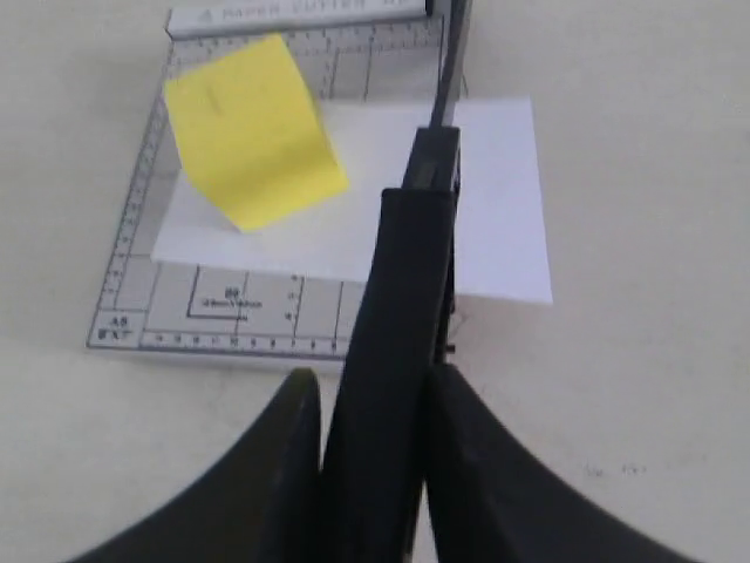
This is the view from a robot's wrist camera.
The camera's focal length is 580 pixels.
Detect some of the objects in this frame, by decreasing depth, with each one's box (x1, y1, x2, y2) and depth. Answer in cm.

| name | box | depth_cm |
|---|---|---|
| white paper | [152, 100, 552, 303] | 26.1 |
| yellow sticky note pad | [164, 35, 348, 230] | 24.2 |

